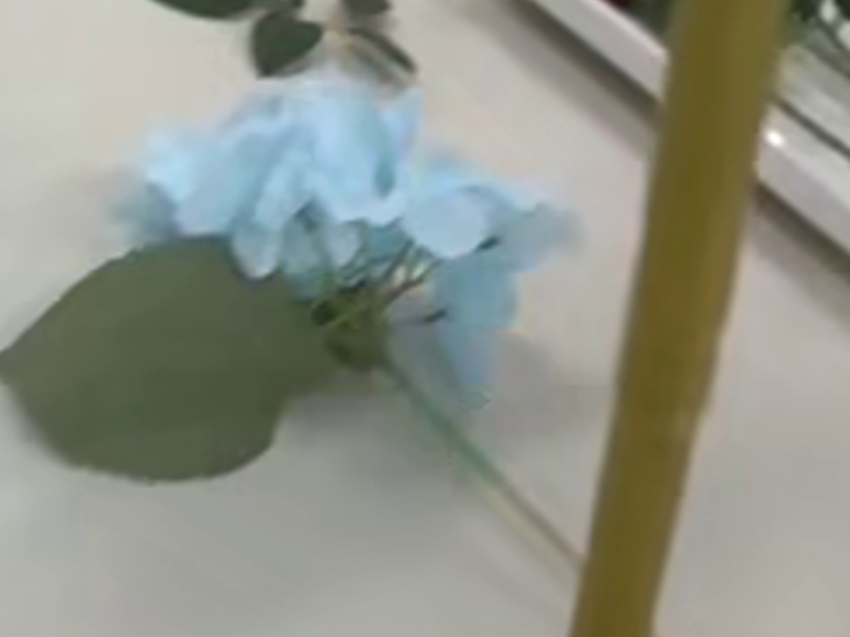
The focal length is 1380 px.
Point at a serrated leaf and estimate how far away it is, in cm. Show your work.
Position in the image: (166, 362)
Edge pixels: (67, 457), (270, 280)
Apparent size = sqrt((270 - 67)**2 + (457 - 280)**2) = 269 px
True size ~ 8.4 cm
Distance = focal length * true size / apparent size = 1380 * 8.4 / 269 = 43.1 cm
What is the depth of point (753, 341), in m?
0.648
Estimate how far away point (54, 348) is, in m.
0.419
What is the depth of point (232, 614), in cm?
40.9
